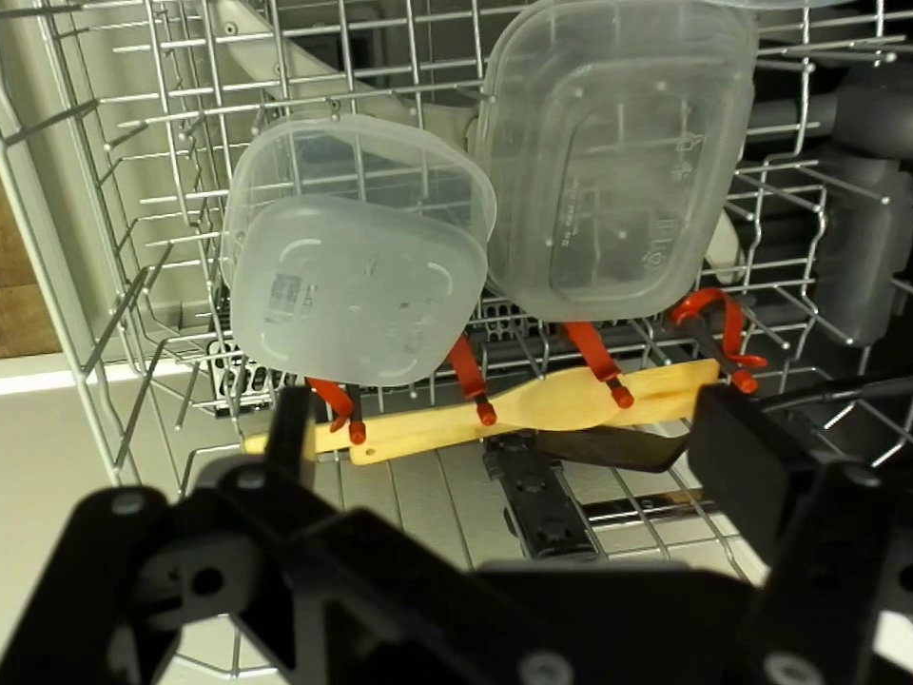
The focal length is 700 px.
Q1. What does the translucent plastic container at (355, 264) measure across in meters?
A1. 0.163

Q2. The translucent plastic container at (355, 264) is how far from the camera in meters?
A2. 0.392

